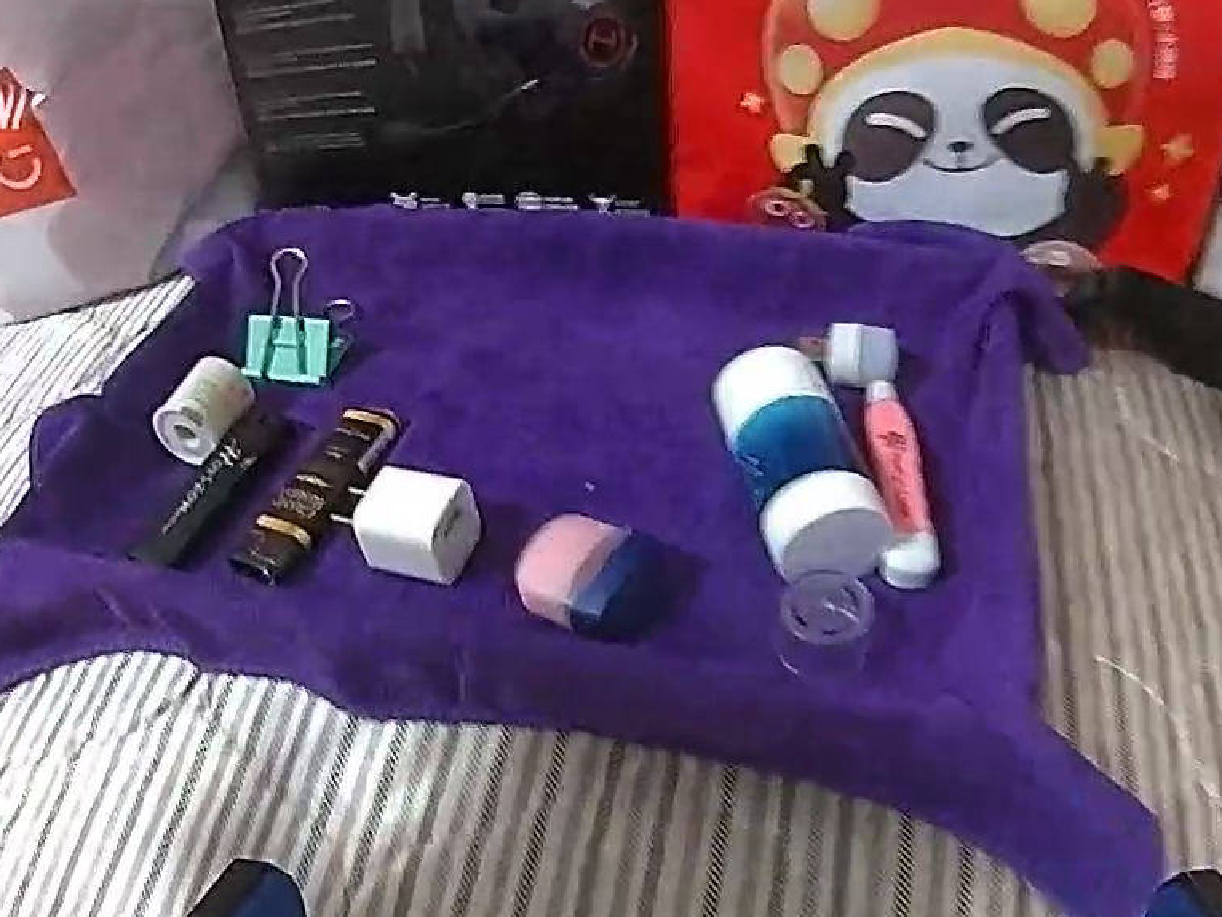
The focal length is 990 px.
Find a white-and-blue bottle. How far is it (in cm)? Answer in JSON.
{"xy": [788, 454], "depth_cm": 28.6}
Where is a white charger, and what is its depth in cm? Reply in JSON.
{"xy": [420, 520], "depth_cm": 28.1}
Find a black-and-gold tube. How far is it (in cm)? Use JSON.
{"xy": [312, 492], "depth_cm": 31.0}
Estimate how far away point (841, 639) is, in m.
0.265
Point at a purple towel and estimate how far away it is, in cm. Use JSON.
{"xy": [580, 302], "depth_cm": 38.0}
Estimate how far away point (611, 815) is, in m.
0.255
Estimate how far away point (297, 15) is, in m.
0.348
